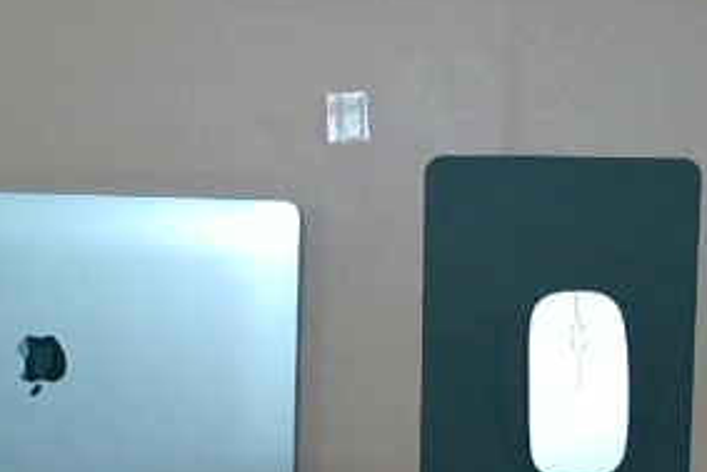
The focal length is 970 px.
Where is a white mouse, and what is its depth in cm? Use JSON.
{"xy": [578, 325], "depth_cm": 57.1}
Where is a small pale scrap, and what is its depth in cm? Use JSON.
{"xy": [343, 106], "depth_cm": 56.7}
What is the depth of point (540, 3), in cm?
55.7
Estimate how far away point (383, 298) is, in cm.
57.7
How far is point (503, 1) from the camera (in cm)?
55.8
